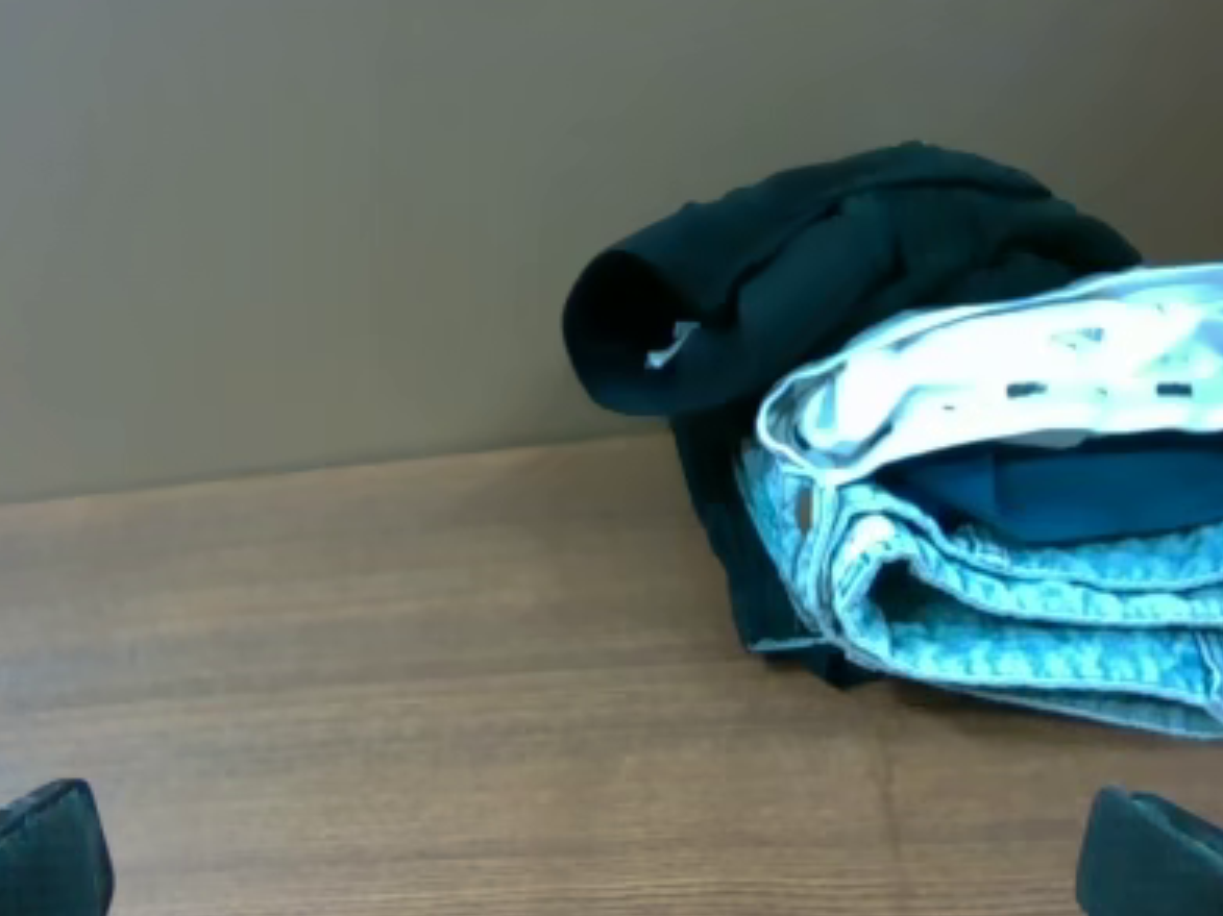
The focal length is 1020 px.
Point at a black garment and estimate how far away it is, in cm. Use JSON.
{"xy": [1149, 483], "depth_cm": 34.9}
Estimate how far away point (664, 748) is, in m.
0.38
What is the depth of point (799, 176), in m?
0.47
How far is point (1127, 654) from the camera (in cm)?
33.7
